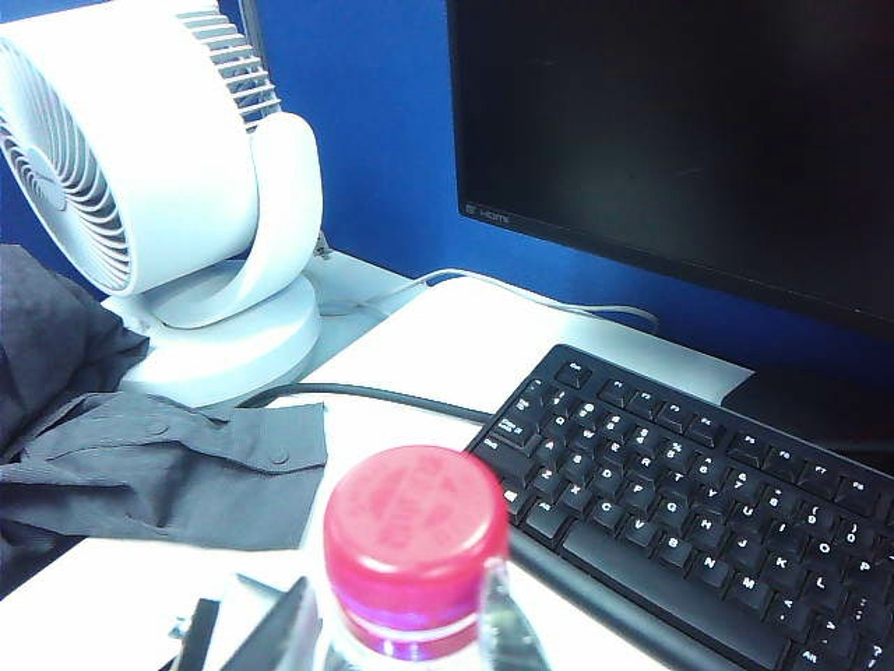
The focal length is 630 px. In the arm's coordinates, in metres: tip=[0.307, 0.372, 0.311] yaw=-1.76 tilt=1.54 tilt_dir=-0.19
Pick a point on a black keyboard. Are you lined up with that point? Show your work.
Black keyboard: at (713, 534)
Going straight down, the gripper lands at: (395, 580)
Offset right in the image ≈ 0.132 m
Offset up in the image ≈ 0.167 m
Image right, in the arm's axes = (cos(yaw), sin(yaw)) = (cos(-1.76), sin(-1.76)) = (-0.188, -0.982)
Image up, in the arm's axes = (-sin(yaw), cos(yaw)) = (0.982, -0.188)
Move = offset right × image right + offset up × image up = 0.132 × (-0.188, -0.982) + 0.167 × (0.982, -0.188) = (0.139, -0.161) m
New position = tip + move = (0.307, 0.372) + (0.139, -0.161) = (0.446, 0.211) m
Distance to move = √(0.139² + (-0.161)²) = 0.213 m
Lined up (within 0.02 m)? 0.213 ≥ 0.02, so no
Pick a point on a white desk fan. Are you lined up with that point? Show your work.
White desk fan: at (150, 146)
Going straight down, the gripper lands at: (395, 580)
Offset right in the image ≈ -0.192 m
Offset up in the image ≈ 0.340 m
Image right, in the arm's axes = (cos(yaw), sin(yaw)) = (cos(-1.76), sin(-1.76)) = (-0.188, -0.982)
Image up, in the arm's axes = (-sin(yaw), cos(yaw)) = (0.982, -0.188)
Move = offset right × image right + offset up × image up = -0.192 × (-0.188, -0.982) + 0.340 × (0.982, -0.188) = (0.370, 0.125) m
New position = tip + move = (0.307, 0.372) + (0.370, 0.125) = (0.677, 0.497) m
Distance to move = √(0.370² + 0.125²) = 0.391 m
Lined up (within 0.02 m)? 0.391 ≥ 0.02, so no
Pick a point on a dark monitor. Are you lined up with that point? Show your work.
Dark monitor: at (703, 140)
Going straight down, the gripper lands at: (395, 580)
Offset right in the image ≈ 0.118 m
Offset up in the image ≈ 0.238 m
Image right, in the arm's axes = (cos(yaw), sin(yaw)) = (cos(-1.76), sin(-1.76)) = (-0.188, -0.982)
Image up, in the arm's axes = (-sin(yaw), cos(yaw)) = (0.982, -0.188)
Move = offset right × image right + offset up × image up = 0.118 × (-0.188, -0.982) + 0.238 × (0.982, -0.188) = (0.212, -0.161) m
New position = tip + move = (0.307, 0.372) + (0.212, -0.161) = (0.519, 0.211) m
Distance to move = √(0.212² + (-0.161)²) = 0.266 m
Lined up (within 0.02 m)? 0.266 ≥ 0.02, so no
